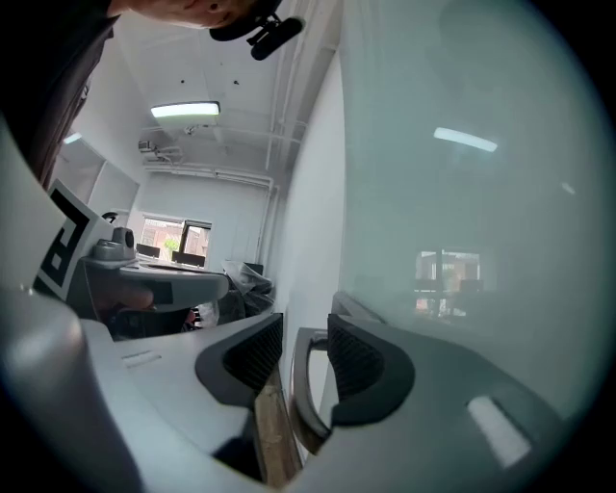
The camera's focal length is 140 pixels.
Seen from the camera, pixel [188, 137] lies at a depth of 2.542 metres.
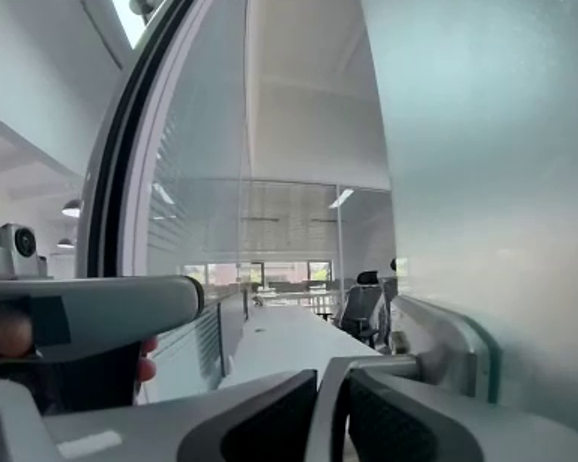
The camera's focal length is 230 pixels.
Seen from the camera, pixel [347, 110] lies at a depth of 3.468 metres.
